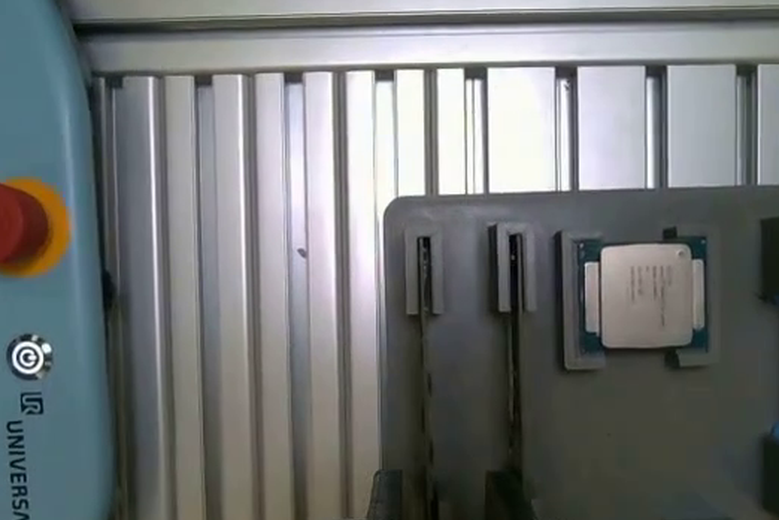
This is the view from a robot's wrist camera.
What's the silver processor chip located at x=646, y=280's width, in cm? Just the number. 3.9
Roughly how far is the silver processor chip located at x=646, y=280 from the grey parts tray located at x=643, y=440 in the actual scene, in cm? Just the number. 7.0
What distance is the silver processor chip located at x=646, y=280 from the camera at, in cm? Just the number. 23.8
